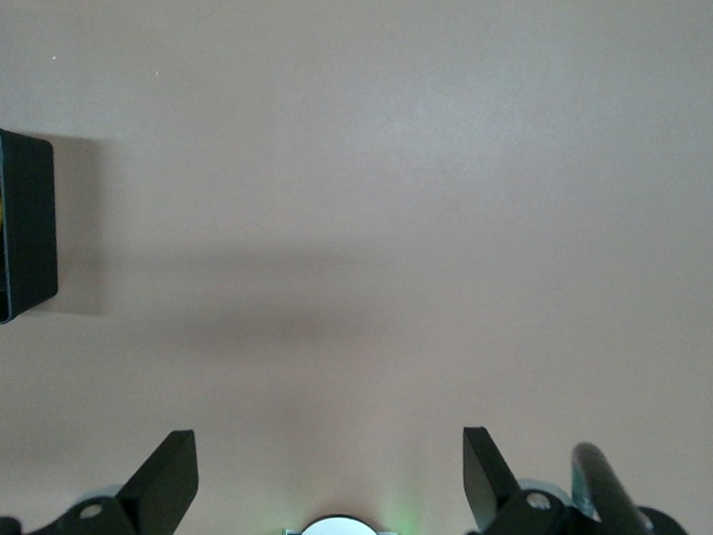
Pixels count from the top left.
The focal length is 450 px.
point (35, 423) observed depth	71.1 cm
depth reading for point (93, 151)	62.8 cm
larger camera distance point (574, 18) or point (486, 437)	Point (574, 18)
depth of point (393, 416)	68.5 cm
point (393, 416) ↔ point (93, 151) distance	57.6 cm
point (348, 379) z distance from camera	67.7 cm
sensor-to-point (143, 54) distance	60.1 cm
